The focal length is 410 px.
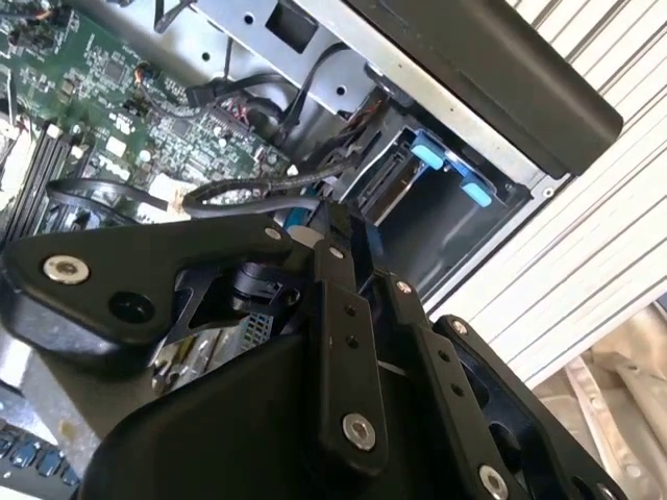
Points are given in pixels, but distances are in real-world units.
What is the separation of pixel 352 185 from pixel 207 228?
0.416 ft

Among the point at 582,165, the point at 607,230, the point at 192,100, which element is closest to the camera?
the point at 582,165

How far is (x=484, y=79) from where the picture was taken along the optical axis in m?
0.164

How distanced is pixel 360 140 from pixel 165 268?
0.175 metres

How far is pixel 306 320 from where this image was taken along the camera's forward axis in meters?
0.092

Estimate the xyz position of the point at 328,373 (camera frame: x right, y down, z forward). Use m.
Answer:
(-0.001, 0.022, 0.071)

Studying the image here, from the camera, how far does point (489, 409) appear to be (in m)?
0.101

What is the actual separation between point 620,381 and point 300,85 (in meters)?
0.727

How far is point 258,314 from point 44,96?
1.036 feet

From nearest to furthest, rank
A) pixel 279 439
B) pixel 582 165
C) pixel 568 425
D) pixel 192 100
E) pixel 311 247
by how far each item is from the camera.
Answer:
pixel 279 439 → pixel 311 247 → pixel 582 165 → pixel 192 100 → pixel 568 425

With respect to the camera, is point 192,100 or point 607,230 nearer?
point 192,100

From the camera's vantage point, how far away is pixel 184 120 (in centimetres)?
31.9

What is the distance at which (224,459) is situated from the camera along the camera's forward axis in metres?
0.058

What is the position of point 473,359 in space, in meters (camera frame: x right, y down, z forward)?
(0.036, 0.028, 0.105)

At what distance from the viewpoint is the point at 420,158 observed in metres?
0.201

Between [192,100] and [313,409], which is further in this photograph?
[192,100]

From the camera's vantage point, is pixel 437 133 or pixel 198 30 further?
pixel 198 30

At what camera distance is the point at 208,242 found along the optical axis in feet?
0.303

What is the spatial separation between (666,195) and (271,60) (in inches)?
14.16

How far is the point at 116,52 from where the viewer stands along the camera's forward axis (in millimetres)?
297

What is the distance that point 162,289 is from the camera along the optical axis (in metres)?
0.074

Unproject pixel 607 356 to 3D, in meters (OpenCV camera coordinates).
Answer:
(0.481, 0.189, 0.715)

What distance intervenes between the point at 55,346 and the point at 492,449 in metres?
0.074
